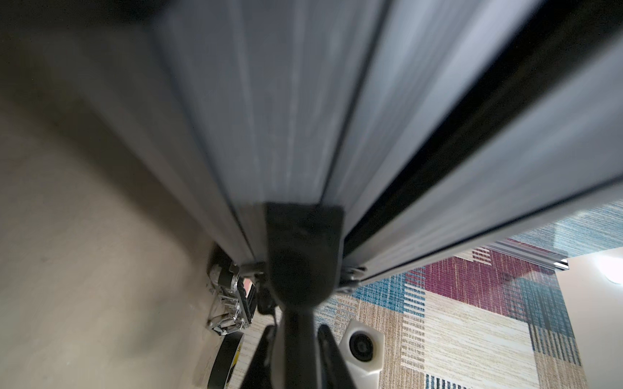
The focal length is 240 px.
Check whether the point at (397, 381) lies at a greater depth than the point at (62, 170). Return JSON. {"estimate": true}
I'd like the distance from the camera to the point at (533, 309). Answer in cm. Return JSON. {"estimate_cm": 73.1}
Would you say the point at (396, 385) sits under 26 centimetres away from the camera? Return JSON. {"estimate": false}
How far does the point at (523, 354) lie from the point of view of this shot in cm? Return JSON. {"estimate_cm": 67.2}
Can you tell how far the point at (539, 339) is from the camera in cm? Return JSON. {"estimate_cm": 69.3}
